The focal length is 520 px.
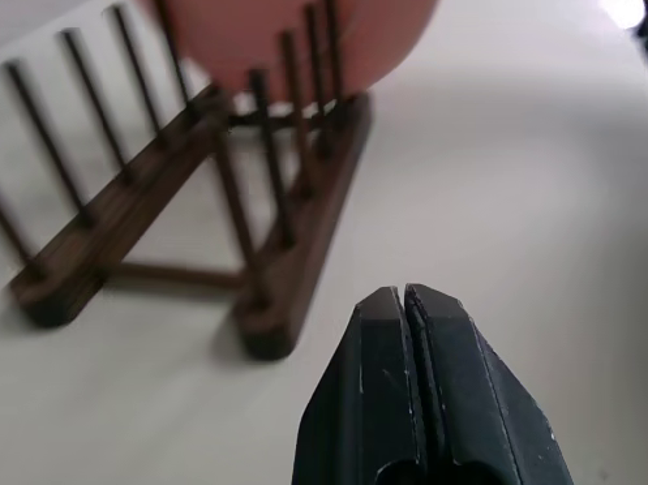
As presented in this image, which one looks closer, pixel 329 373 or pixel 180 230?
pixel 329 373

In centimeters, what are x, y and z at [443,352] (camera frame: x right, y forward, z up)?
(1.7, 7.0, -1.5)

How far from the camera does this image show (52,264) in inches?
9.45

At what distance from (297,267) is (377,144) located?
0.453ft

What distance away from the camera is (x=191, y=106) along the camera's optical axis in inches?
13.93

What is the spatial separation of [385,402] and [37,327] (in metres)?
0.212

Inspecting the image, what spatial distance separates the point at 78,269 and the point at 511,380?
220mm

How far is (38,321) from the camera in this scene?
0.749ft

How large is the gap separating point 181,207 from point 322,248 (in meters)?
0.094

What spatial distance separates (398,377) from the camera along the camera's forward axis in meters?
0.067

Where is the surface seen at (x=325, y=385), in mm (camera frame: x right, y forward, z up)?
(0, 72, -20)

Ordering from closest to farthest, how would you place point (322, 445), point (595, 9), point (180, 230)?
point (322, 445), point (180, 230), point (595, 9)

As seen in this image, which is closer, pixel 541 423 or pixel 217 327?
pixel 541 423

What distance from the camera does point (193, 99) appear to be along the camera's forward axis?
364 mm

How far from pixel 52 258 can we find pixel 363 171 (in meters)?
0.169

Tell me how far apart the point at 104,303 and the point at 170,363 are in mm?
53

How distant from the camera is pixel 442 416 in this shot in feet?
0.202

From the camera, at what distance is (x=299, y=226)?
0.802ft

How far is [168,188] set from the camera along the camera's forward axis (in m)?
0.303

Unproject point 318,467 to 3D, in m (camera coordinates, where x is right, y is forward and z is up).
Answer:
(-0.001, 0.061, -0.027)

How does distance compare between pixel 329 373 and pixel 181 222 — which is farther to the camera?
pixel 181 222

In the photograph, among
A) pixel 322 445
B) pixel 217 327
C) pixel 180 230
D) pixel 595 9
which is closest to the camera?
pixel 322 445

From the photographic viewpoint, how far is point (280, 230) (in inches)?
9.29
